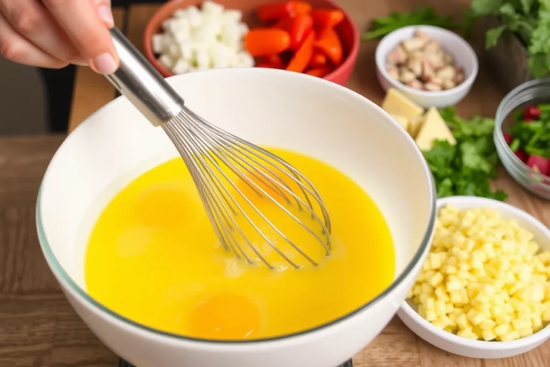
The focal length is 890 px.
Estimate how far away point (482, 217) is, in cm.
61.3
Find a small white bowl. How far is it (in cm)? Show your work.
Location: (449, 45)
Edges: (375, 54), (477, 74)
Size in the image = √((477 − 375)² + (74 − 54)²) = 104 px
Physical size ≈ 8.7 cm
Distance from the camera = focal length × physical size ÷ size in the image = 890 × 8.7 ÷ 104 = 74.5 cm
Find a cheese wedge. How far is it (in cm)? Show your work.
Location: (433, 130)
Edges: (426, 150), (439, 113)
Size in the image = √((439 − 426)² + (150 − 113)²) = 39 px
Physical size ≈ 3.0 cm
Distance from the camera = focal length × physical size ÷ size in the image = 890 × 3.0 ÷ 39 = 68.5 cm
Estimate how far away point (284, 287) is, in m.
0.536
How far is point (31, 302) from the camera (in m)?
0.601
